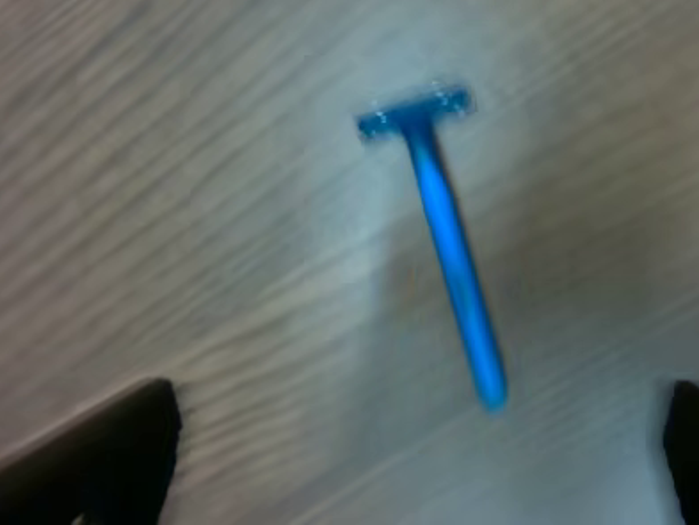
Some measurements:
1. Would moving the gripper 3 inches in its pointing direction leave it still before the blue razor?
Yes
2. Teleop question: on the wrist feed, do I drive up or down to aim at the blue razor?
Up
